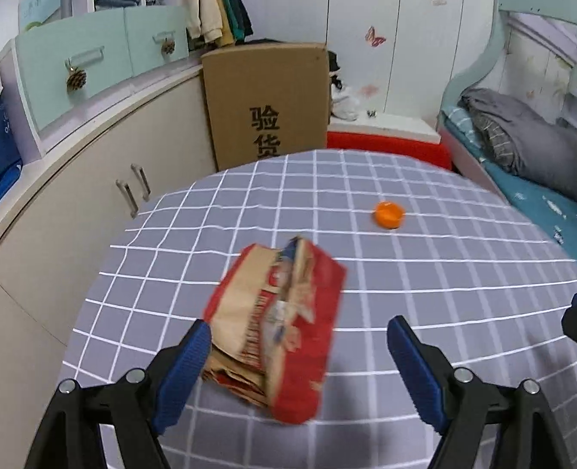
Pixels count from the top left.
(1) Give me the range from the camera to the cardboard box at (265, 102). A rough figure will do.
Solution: 34 inches
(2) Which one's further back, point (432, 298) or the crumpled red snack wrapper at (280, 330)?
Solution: point (432, 298)
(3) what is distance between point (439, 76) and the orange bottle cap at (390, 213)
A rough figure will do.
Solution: 64 inches
